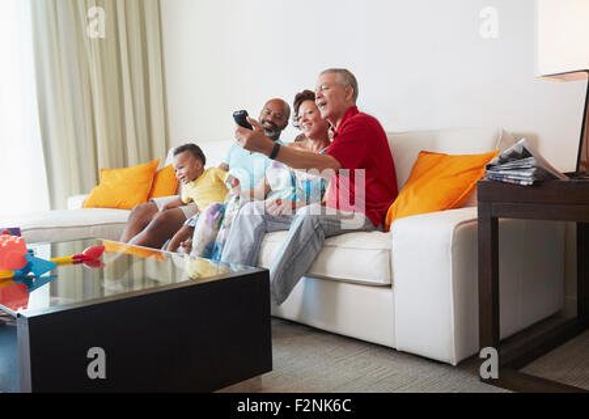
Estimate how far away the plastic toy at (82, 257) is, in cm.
186.9
